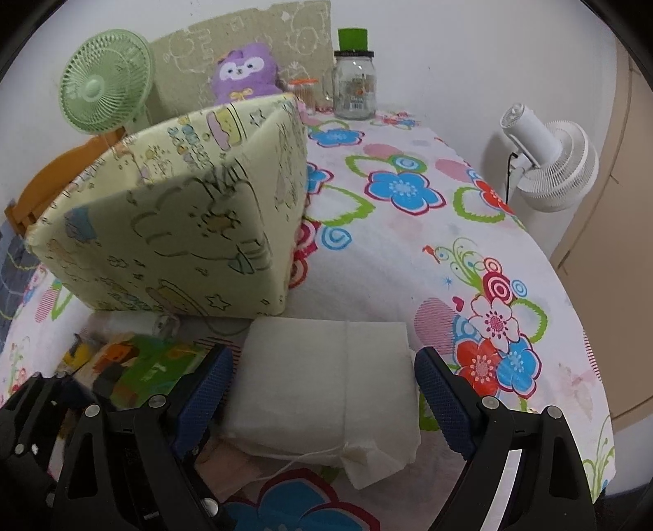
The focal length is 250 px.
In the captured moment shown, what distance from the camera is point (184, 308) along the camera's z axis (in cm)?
13.4

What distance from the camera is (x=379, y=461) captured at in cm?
7.3

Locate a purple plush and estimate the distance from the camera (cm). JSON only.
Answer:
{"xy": [243, 72], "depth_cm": 35.4}

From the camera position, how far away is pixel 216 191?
0.253 feet

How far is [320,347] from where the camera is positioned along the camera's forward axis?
11.2 centimetres

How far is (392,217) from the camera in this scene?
0.670 feet

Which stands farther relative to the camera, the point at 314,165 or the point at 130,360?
the point at 314,165

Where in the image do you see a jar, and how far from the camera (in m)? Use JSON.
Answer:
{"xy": [353, 89], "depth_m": 0.366}

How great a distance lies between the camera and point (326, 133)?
359mm

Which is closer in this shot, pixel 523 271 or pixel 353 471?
pixel 353 471

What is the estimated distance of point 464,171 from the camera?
27.0 cm

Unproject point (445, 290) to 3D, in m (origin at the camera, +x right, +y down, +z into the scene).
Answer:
(0.078, 0.016, 0.153)

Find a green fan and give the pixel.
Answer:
(105, 81)

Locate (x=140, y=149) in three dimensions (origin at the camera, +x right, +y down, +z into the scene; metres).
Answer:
(-0.187, -0.122, 0.186)

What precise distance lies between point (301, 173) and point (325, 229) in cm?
4.8

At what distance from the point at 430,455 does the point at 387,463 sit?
0.112ft

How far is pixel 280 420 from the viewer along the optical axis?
86mm

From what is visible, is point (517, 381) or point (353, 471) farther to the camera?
point (517, 381)

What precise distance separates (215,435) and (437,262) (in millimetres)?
172

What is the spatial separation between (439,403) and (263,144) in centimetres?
12.5
